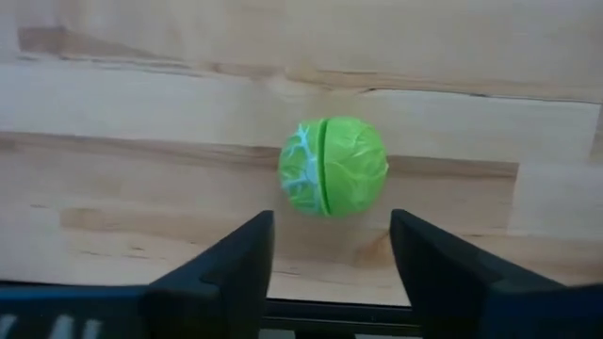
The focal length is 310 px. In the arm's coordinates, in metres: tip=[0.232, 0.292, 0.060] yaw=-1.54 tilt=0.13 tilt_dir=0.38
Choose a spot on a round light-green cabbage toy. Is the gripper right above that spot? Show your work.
Round light-green cabbage toy: pixel (332, 161)
Going straight down, the gripper lands at: (334, 197)
Gap right in the image ≈ -0.001 m
Gap up in the image ≈ 0.017 m
Image right, in the arm's axes = (cos(yaw), sin(yaw)) = (cos(-1.54), sin(-1.54)) = (0.031, -1.000)
Image up, in the arm's axes = (-sin(yaw), cos(yaw)) = (1.000, 0.031)
Move = gap right * image right + gap up * image up = -0.001 * (0.031, -1.000) + 0.017 * (1.000, 0.031) = (0.017, 0.002) m
Goal = tip + move = (0.232, 0.292) + (0.017, 0.002) = (0.249, 0.294) m
Distance to move = sqrt(0.017^2 + 0.002^2) = 0.017 m
Lined up (within 0.02 m)? 0.017 < 0.02, so yes
